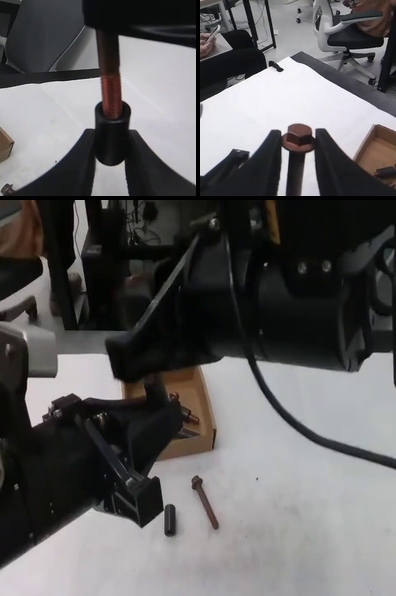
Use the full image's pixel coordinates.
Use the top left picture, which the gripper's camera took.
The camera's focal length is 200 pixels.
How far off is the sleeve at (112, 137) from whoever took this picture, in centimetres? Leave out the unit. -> 9.9
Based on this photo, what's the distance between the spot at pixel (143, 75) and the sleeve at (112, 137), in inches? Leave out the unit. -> 29.8
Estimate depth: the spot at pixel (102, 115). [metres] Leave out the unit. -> 0.099
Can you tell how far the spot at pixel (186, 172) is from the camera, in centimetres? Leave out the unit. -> 54.1
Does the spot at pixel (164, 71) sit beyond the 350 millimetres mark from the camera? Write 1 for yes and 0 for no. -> 1
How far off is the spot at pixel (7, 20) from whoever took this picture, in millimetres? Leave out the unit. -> 1281
